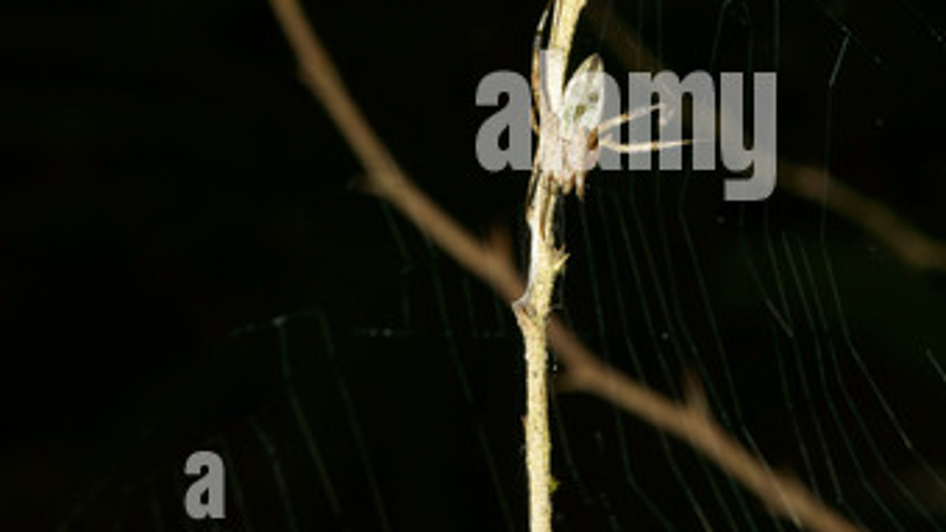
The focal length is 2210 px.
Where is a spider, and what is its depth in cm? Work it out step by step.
Location: (574, 121)
Opposite edges: (546, 12), (582, 196)
Span in pixels = sqrt((582 - 546)^2 + (196 - 12)^2) = 187 px
Real span: about 2.0 cm
Depth = focal length * real span / span in pixels = 2210 * 2.0 / 187 = 23.6 cm
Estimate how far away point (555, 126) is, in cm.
23.6
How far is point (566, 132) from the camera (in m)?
0.24
